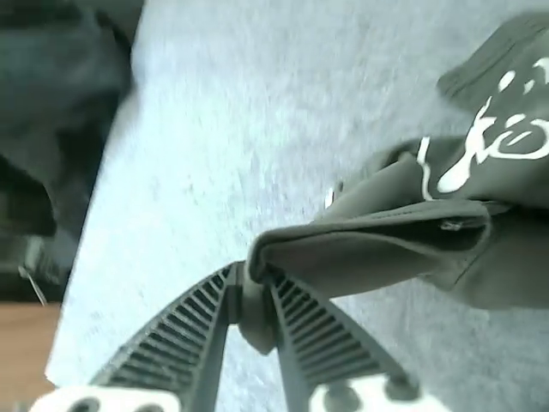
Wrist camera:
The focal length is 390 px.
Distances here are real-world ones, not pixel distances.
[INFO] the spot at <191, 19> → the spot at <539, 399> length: 49.6 centimetres
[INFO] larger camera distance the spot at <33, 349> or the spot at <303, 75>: the spot at <33, 349>
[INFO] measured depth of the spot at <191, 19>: 47.5 centimetres
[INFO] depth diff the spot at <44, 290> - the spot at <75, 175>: 100.7 centimetres
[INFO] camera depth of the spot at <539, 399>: 23.4 centimetres
